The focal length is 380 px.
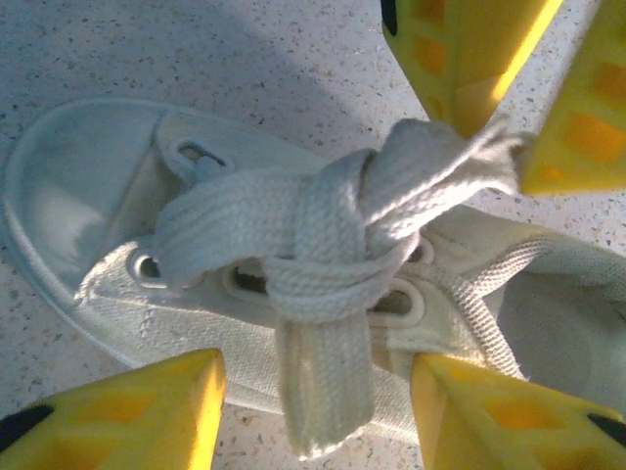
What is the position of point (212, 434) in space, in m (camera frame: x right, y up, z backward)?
(-0.023, -0.045, -0.086)

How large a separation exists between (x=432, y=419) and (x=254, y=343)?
0.05 m

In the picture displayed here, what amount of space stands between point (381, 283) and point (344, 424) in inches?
1.24

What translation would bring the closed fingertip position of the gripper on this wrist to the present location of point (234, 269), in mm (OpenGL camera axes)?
(-24, 24, -15)

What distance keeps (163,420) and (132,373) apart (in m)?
0.02

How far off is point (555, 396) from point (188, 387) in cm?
6.7

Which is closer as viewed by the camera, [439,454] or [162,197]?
[439,454]

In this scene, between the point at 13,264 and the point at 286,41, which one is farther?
the point at 286,41

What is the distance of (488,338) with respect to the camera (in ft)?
0.27

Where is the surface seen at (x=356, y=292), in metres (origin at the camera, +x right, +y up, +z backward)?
(0.008, -0.011, -0.074)

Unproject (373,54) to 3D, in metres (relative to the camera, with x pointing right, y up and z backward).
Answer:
(0.033, 0.098, -0.207)

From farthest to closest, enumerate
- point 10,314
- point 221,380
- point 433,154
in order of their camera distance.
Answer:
1. point 10,314
2. point 221,380
3. point 433,154

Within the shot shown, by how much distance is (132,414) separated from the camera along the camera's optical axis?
72mm

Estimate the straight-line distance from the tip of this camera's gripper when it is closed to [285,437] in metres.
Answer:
0.07

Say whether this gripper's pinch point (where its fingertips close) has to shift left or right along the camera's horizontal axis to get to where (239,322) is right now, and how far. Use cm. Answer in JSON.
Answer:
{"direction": "left", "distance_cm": 2.3}

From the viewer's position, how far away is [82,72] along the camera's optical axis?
0.18m

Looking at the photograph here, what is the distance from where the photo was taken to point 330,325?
0.08 m

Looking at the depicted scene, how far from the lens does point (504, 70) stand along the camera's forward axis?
0.10 metres

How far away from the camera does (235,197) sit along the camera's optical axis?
0.07m

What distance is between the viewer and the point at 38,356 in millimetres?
148

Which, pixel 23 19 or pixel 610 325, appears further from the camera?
pixel 23 19

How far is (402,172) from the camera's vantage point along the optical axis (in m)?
0.07

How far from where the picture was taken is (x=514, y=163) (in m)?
0.09

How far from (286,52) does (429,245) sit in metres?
0.15

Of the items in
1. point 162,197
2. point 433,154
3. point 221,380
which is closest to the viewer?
point 433,154

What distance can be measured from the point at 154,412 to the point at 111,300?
0.211 feet

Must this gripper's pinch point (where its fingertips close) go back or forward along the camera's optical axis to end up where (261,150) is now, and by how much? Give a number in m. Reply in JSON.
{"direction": "forward", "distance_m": 0.034}
